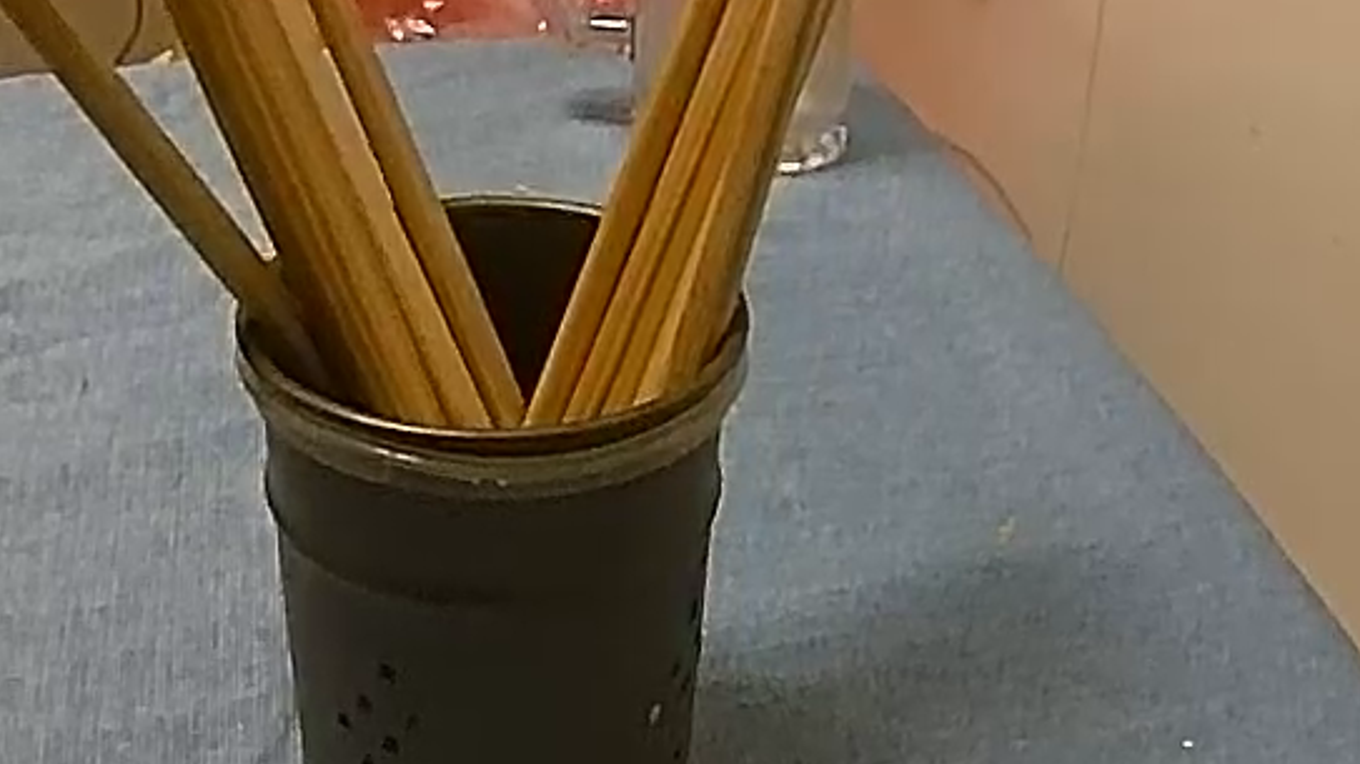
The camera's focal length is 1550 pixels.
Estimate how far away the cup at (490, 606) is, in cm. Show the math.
Actual size ~ 6.8 cm
Endpoints: (287, 614), (703, 599)
Apparent size = sqrt((703 - 287)**2 + (614 - 599)**2) = 416 px
Distance = focal length * actual size / apparent size = 1550 * 6.8 / 416 = 25.3 cm
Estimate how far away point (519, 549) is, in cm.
22.4
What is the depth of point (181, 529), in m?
0.36
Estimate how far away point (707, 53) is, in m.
0.25
